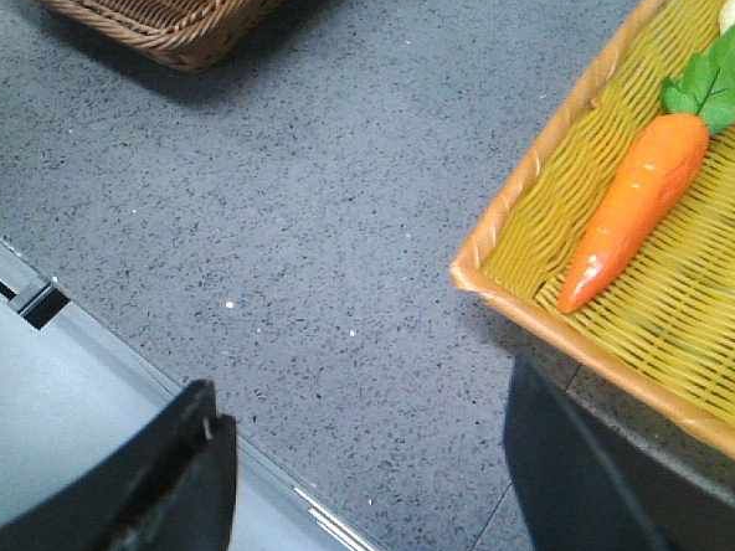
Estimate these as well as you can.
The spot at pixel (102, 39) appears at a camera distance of 45.8 cm.
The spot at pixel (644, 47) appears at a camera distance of 37.0 cm.
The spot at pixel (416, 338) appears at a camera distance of 33.7 cm.
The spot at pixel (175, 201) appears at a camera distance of 38.5 cm.
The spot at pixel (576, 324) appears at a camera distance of 32.7 cm.
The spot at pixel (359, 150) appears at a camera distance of 40.2 cm.
